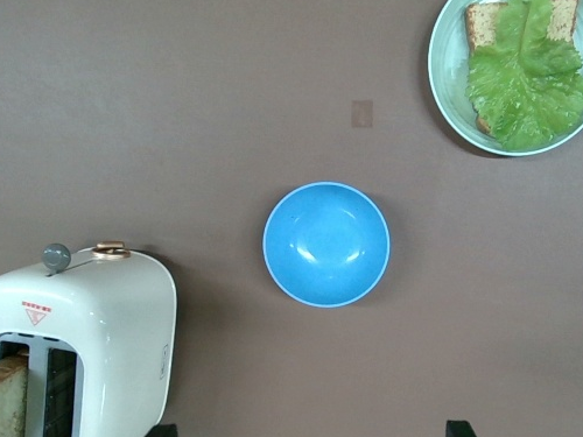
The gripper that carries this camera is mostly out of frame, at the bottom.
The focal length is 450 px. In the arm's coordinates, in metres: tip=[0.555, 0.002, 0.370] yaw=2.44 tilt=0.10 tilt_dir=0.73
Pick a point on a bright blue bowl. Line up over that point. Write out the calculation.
Bright blue bowl: pixel (328, 242)
Where the gripper would land: (338, 256)
Gap right in the image ≈ -0.011 m
Gap up in the image ≈ 0.017 m
Image right, in the arm's axes = (cos(yaw), sin(yaw)) = (cos(2.44), sin(2.44)) = (-0.764, 0.645)
Image up, in the arm's axes = (-sin(yaw), cos(yaw)) = (-0.645, -0.764)
Move = gap right × image right + gap up × image up = -0.011 × (-0.764, 0.645) + 0.017 × (-0.645, -0.764) = (-0.003, -0.020) m
Goal = tip + move = (0.555, 0.002) + (-0.003, -0.020) = (0.552, -0.018) m
Length of the move = √((-0.003)² + (-0.020)²) = 0.02022 m
Lined up before moving (within 0.02 m)? 0.02022 ≥ 0.02, so no
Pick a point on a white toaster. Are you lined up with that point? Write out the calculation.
White toaster: pixel (95, 322)
Where the gripper would land: (338, 256)
Gap right in the image ≈ -0.208 m
Gap up in the image ≈ -0.028 m
Image right, in the arm's axes = (cos(yaw), sin(yaw)) = (cos(2.44), sin(2.44)) = (-0.764, 0.645)
Image up, in the arm's axes = (-sin(yaw), cos(yaw)) = (-0.645, -0.764)
Move = gap right × image right + gap up × image up = -0.208 × (-0.764, 0.645) + (-0.028) × (-0.645, -0.764) = (0.177, -0.113) m
Goal = tip + move = (0.555, 0.002) + (0.177, -0.113) = (0.732, -0.111) m
Length of the move = √(0.177² + (-0.113)²) = 0.210 m
Lined up (within 0.02 m)? 0.210 ≥ 0.02, so no
